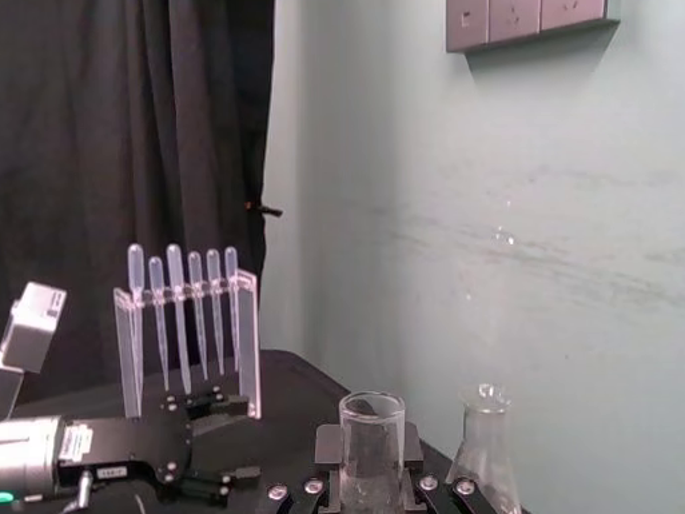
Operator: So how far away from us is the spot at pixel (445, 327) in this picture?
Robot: About 99.6 centimetres
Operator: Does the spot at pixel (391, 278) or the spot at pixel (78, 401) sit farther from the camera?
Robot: The spot at pixel (391, 278)
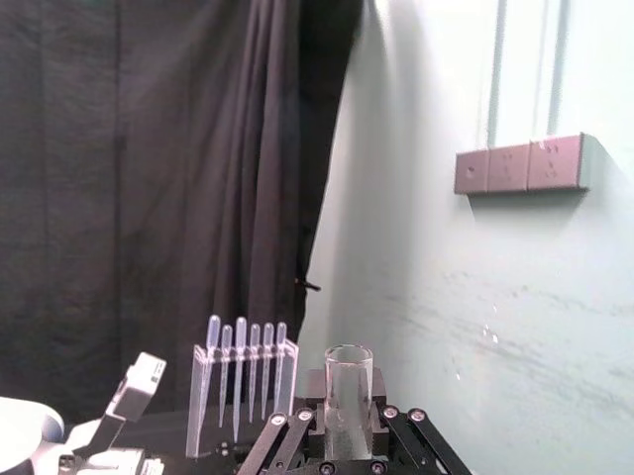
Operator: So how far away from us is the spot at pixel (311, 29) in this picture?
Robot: About 124.6 centimetres
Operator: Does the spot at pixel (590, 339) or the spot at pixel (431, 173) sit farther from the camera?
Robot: The spot at pixel (431, 173)
